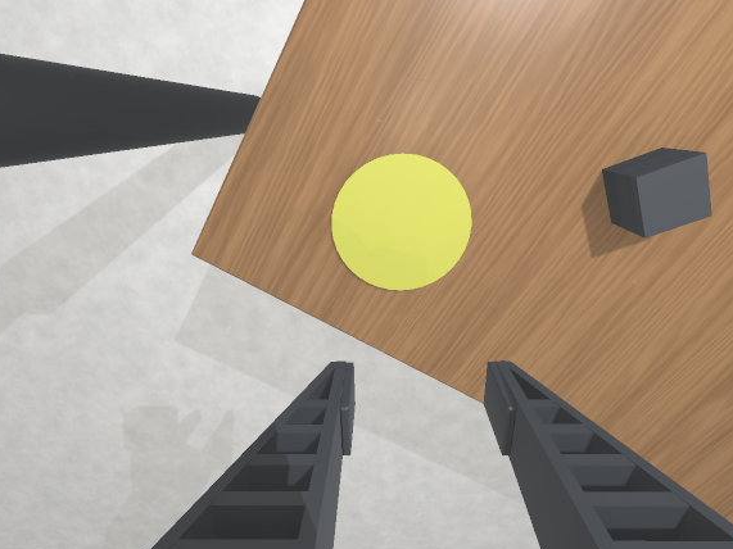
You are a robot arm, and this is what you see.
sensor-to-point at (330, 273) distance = 0.32 m
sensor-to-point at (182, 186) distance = 1.16 m
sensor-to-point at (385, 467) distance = 1.52 m
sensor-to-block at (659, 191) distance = 0.25 m
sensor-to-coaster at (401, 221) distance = 0.30 m
